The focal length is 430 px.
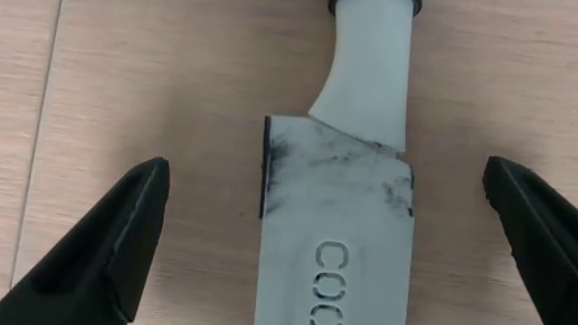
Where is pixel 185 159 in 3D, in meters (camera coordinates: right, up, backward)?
(-0.035, 0.001, -0.142)

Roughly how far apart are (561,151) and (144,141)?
138 millimetres

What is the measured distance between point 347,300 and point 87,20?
12.5 cm

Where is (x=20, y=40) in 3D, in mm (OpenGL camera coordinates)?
(-92, 42, -148)

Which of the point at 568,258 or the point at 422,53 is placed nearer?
the point at 568,258

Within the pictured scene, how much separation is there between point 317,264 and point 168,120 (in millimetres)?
70

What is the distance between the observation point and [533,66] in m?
0.140

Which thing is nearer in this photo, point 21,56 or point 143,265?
point 143,265

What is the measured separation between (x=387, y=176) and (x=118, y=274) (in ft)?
0.237

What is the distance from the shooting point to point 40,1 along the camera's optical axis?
0.487ft

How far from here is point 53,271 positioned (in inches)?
3.20

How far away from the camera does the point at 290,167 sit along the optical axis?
11.9cm

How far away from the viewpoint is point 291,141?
120 mm

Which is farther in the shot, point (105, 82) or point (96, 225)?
point (105, 82)

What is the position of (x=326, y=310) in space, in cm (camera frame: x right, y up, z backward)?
(1.0, -4.0, -11.5)

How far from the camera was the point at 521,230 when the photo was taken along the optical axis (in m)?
0.105

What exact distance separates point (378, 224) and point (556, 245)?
0.043 meters

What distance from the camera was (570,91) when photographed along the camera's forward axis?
138mm

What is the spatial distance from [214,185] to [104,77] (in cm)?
5.3

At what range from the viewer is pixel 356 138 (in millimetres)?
120

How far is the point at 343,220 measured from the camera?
0.382ft
